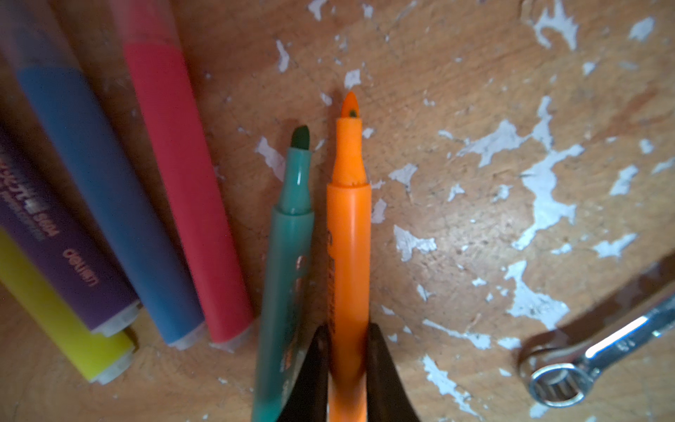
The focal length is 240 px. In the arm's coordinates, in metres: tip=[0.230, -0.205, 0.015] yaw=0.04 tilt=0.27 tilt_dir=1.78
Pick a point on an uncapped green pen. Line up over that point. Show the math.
Uncapped green pen: pixel (292, 255)
Going straight down, the gripper lands at: (341, 339)
Error right in the picture ≈ -0.017 m
Error up in the picture ≈ 0.037 m
Picture right, in the arm's axes = (cos(yaw), sin(yaw)) = (cos(0.04), sin(0.04)) = (0.999, 0.040)
Picture up, in the arm's axes = (-sin(yaw), cos(yaw)) = (-0.040, 0.999)
Move = error right × picture right + error up × picture up = -0.017 × (0.999, 0.040) + 0.037 × (-0.040, 0.999) = (-0.018, 0.036) m
Target = tip + move = (0.230, -0.205) + (-0.018, 0.036) = (0.212, -0.169) m
Distance to move = √((-0.018)² + 0.036²) = 0.040 m
Lined up to begin with (within 0.02 m)? 0.040 ≥ 0.02, so no
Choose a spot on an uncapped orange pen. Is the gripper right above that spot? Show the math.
Uncapped orange pen: pixel (348, 238)
Going straight down, the gripper lands at: (341, 339)
Error right in the picture ≈ 0.003 m
Error up in the picture ≈ 0.044 m
Picture right, in the arm's axes = (cos(yaw), sin(yaw)) = (cos(0.04), sin(0.04)) = (0.999, 0.040)
Picture up, in the arm's axes = (-sin(yaw), cos(yaw)) = (-0.040, 0.999)
Move = error right × picture right + error up × picture up = 0.003 × (0.999, 0.040) + 0.044 × (-0.040, 0.999) = (0.001, 0.044) m
Target = tip + move = (0.230, -0.205) + (0.001, 0.044) = (0.231, -0.161) m
Distance to move = √(0.001² + 0.044²) = 0.044 m
Lined up (within 0.02 m)? 0.044 ≥ 0.02, so no
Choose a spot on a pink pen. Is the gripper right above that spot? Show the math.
Pink pen: pixel (183, 183)
Going straight down, the gripper lands at: (341, 339)
Error right in the picture ≈ -0.052 m
Error up in the picture ≈ 0.059 m
Picture right, in the arm's axes = (cos(yaw), sin(yaw)) = (cos(0.04), sin(0.04)) = (0.999, 0.040)
Picture up, in the arm's axes = (-sin(yaw), cos(yaw)) = (-0.040, 0.999)
Move = error right × picture right + error up × picture up = -0.052 × (0.999, 0.040) + 0.059 × (-0.040, 0.999) = (-0.054, 0.057) m
Target = tip + move = (0.230, -0.205) + (-0.054, 0.057) = (0.176, -0.148) m
Distance to move = √((-0.054)² + 0.057²) = 0.079 m
Lined up (within 0.02 m)? 0.079 ≥ 0.02, so no
